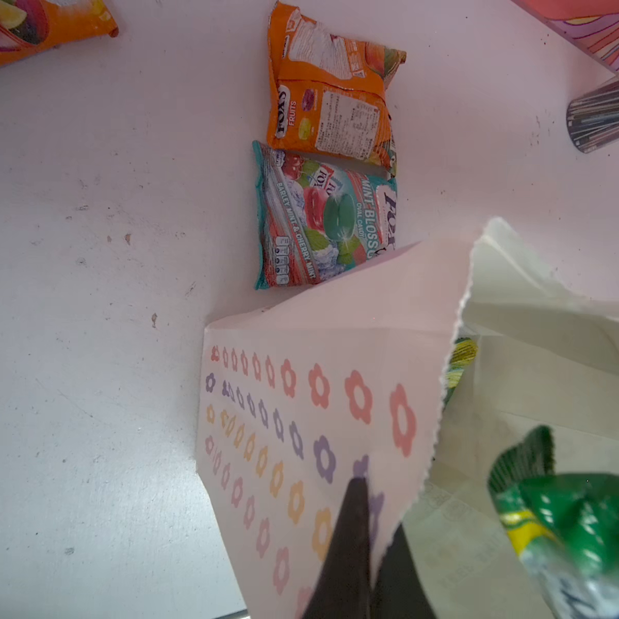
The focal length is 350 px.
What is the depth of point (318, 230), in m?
0.312
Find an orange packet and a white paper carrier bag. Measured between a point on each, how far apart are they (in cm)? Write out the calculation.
Orange packet: at (332, 74), depth ≈ 32.3 cm
White paper carrier bag: at (322, 375), depth ≈ 10.4 cm
Gap across the image ≈ 22.1 cm
Depth gap = 32.3 − 10.4 = 21.9 cm
Total distance = √(gap across the image² + depth gap²) = √(22.1² + 21.9²) = 31.1 cm
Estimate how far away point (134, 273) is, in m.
0.278
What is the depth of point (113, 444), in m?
0.267
